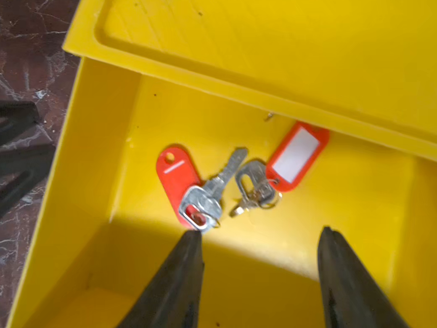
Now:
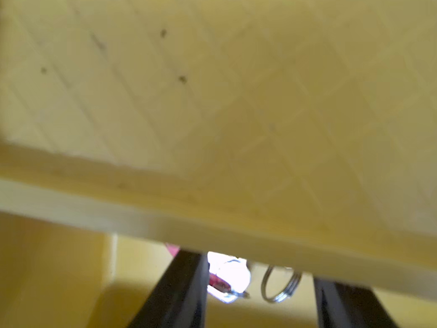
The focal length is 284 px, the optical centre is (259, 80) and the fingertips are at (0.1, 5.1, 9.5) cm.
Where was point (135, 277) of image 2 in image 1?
[131, 214]
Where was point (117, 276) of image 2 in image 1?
[118, 212]
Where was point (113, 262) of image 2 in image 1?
[117, 198]
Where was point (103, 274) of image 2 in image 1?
[107, 207]
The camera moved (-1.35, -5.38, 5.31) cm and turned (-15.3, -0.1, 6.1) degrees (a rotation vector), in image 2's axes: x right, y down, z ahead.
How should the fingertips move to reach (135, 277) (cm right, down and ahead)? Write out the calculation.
Match in image 1: (131, 214)
Lens distortion: small
With the camera's turn undone = (131, 214) rotated by (15.3, 0.1, -6.1) degrees = (153, 141)
Shift in y = 141 - 277 = -136 px
Pixels from centre = 141 - 80 = 61 px
Depth = (focal length × move down - pixels from centre × move ahead) / shift = (284 × (-5.38) - 61 × 5.31) / (-136) = (-1527.92 - 323.91) / (-136) = -1851.83 / (-136) = 13.6 cm
Right of the camera ≈ -5.9 cm
Down from the camera ≈ 8.8 cm
Offset = (right, down, depth) - fingertips = (-5.9, 8.8, 13.6) - (0.1, 5.1, 9.5) = (-6.0, 3.7, 4.1) cm
Between the fingers? no
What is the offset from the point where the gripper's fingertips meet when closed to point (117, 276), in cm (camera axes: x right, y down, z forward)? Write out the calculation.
Match in image 1: (118, 212)
Lens distortion: small
With the camera's turn undone = (118, 212) rotated by (15.3, 0.1, -6.1) degrees = (140, 141)
Shift in y = 141 - 276 = -135 px
Pixels from centre = 141 - 80 = 61 px
Depth = (focal length × move down - pixels from centre × move ahead) / shift = (284 × (-5.38) - 61 × 5.31) / (-135) = (-1527.92 - 323.91) / (-135) = -1851.83 / (-135) = 13.7 cm
Right of the camera ≈ -6.8 cm
Down from the camera ≈ 8.8 cm
Offset = (right, down, depth) - fingertips = (-6.8, 8.8, 13.7) - (0.1, 5.1, 9.5) = (-6.9, 3.7, 4.2) cm
Between the fingers? no
